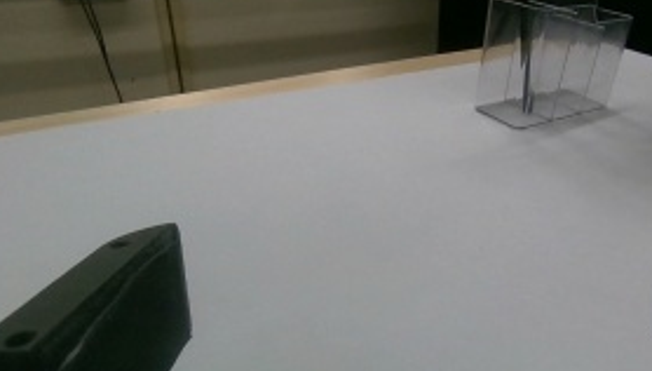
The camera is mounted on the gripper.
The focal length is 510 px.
Straight-line distance, the surface at column 625, row 219 to the surface at column 99, row 95: 144.4 centimeters.
Relative to the camera, the surface at column 36, row 313 sits at a depth of 6.7 centimeters.
Relative to the camera, the surface at column 99, row 95 sits at a depth of 147.4 centimeters.
